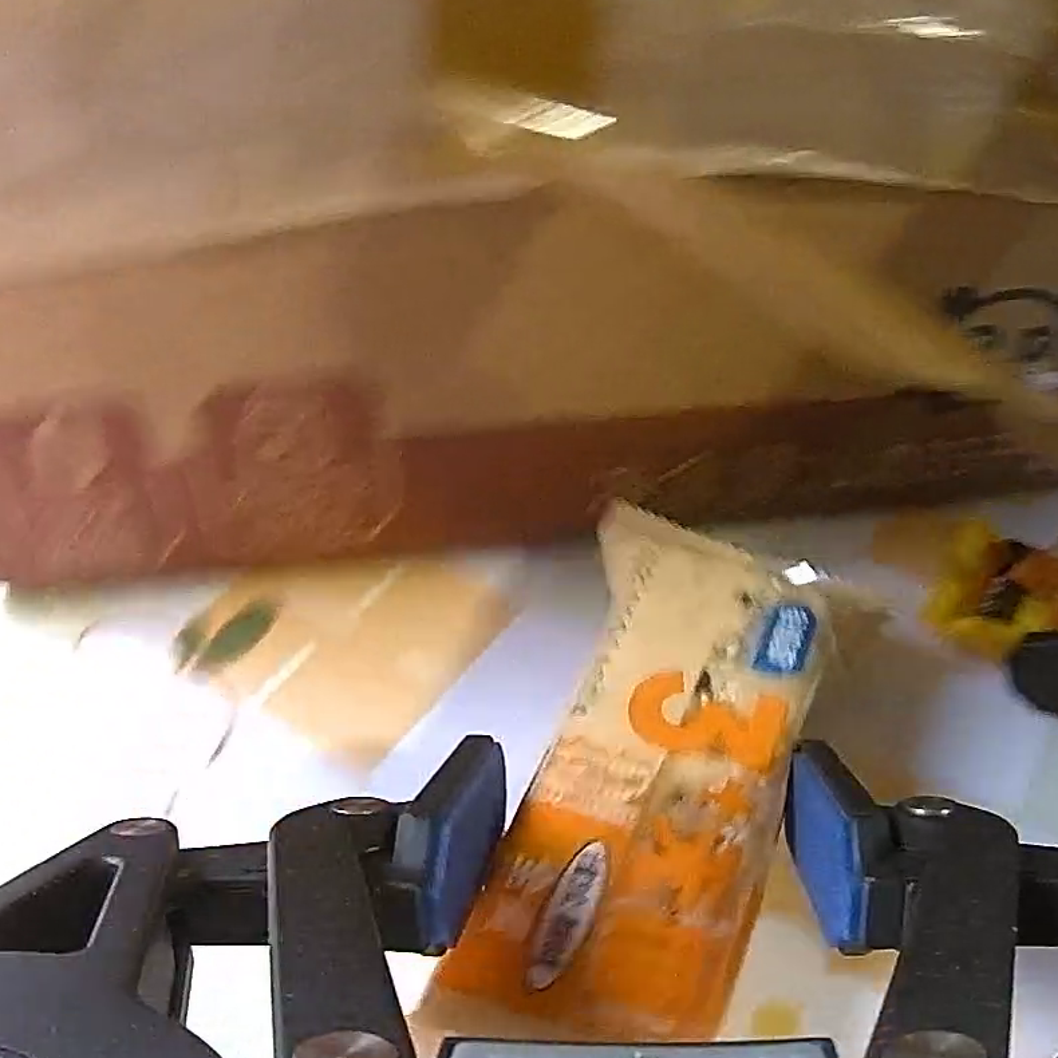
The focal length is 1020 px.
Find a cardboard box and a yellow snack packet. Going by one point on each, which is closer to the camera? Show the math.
Cardboard box: at (431, 83), depth ~ 14.8 cm
Yellow snack packet: at (618, 899), depth ~ 12.1 cm
Comparison: 12.1 < 14.8
Closer: yellow snack packet
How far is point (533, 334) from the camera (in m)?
0.192
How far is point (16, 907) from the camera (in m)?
0.076
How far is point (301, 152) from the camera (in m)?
0.151
